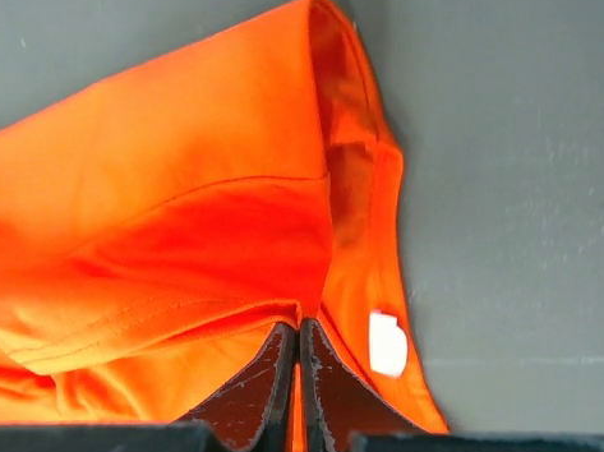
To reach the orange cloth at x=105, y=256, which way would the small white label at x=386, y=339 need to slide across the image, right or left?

left

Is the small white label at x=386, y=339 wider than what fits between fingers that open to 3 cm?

no

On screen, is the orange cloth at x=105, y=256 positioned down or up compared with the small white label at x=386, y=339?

up

